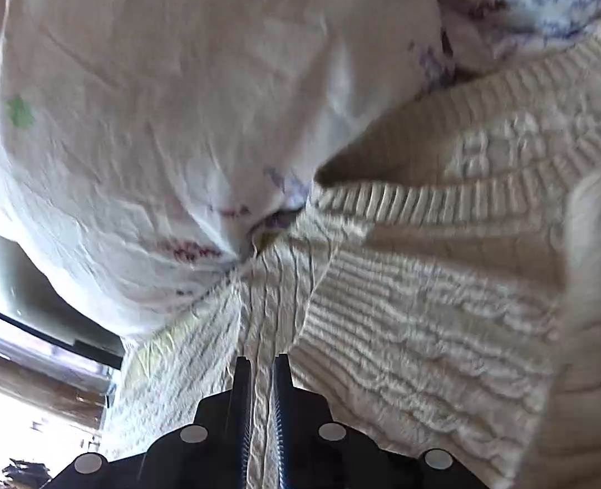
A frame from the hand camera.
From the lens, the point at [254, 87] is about 14.6 cm away.
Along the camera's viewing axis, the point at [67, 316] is 72.2 cm out.
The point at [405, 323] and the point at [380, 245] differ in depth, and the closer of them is the point at [405, 323].
